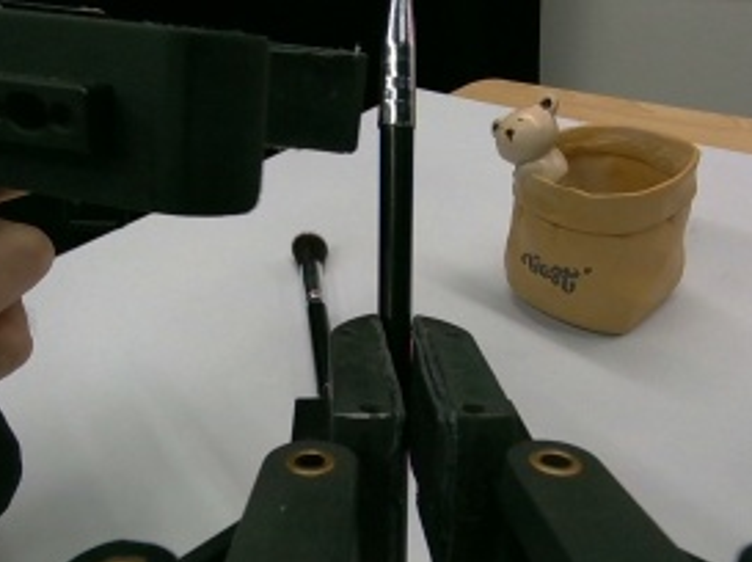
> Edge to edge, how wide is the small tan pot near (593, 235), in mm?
77 mm wide.
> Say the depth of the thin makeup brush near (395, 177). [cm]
8.5 cm or so.
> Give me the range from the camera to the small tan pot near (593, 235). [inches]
The small tan pot near (593, 235) sits about 10.2 in away.
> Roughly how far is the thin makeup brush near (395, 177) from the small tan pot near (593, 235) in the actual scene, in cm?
roughly 20.3 cm
